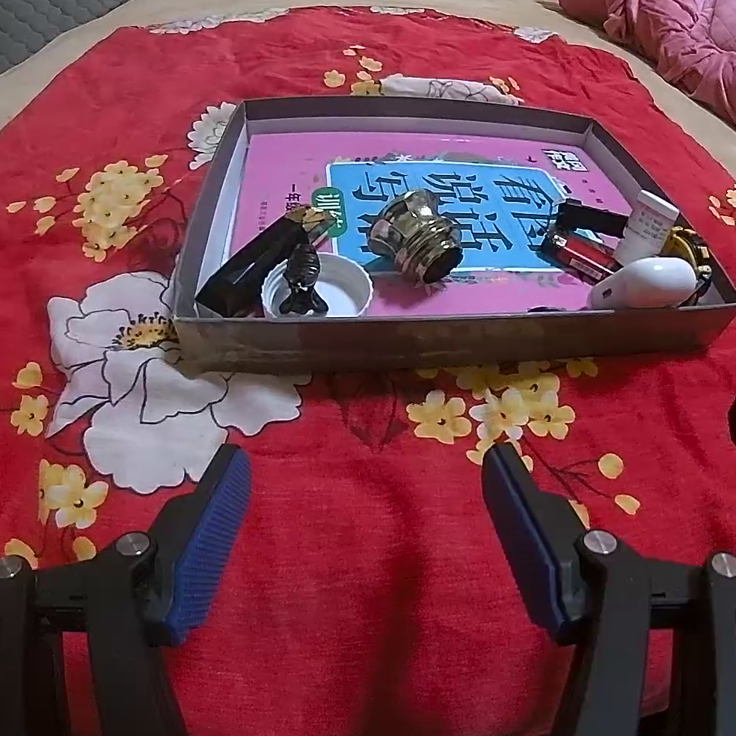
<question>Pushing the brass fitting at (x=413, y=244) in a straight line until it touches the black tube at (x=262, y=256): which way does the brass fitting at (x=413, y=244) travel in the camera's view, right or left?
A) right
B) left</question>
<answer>B</answer>
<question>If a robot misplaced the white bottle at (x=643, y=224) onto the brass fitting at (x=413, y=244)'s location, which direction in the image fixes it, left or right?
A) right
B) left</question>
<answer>A</answer>
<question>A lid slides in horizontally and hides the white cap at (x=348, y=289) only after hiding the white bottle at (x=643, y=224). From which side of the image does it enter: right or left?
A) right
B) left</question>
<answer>A</answer>
